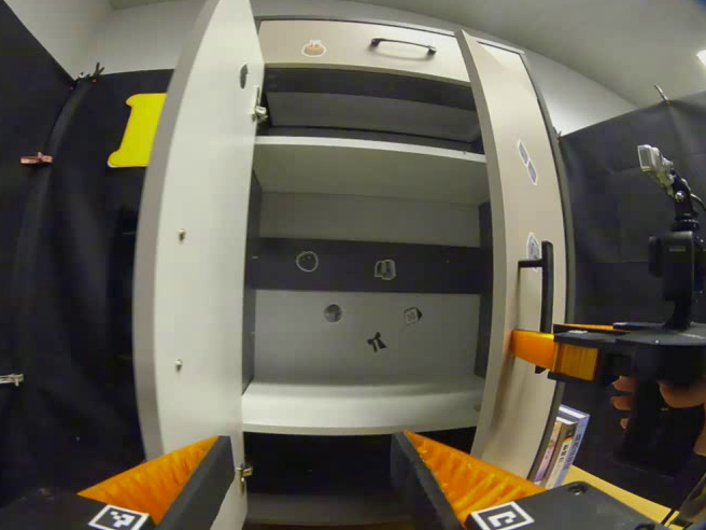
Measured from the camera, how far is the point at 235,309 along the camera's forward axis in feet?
1.241

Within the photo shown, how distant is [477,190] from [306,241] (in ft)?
1.246

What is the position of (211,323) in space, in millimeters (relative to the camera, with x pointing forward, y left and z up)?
(286, 126, -60)

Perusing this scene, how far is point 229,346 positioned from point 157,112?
94.7 cm

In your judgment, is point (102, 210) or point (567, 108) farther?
point (567, 108)

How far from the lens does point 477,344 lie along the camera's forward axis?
29.42 inches

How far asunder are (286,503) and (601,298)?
42.77 inches

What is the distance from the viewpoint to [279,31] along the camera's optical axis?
1.579 ft

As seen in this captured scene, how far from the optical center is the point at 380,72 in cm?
50.3

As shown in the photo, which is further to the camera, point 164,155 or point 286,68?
point 286,68

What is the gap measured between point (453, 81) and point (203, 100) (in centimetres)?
46.3

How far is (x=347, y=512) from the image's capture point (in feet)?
1.433

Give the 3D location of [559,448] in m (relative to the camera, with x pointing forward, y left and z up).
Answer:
(0.404, -0.344, -0.322)

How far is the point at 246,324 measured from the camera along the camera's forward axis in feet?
1.905

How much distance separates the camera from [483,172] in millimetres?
566

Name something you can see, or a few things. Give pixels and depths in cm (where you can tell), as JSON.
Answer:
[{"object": "handle", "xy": [546, 288]}, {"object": "closed drawer", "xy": [366, 45], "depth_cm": 49.6}]

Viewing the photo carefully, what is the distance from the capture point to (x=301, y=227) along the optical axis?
72.3 centimetres
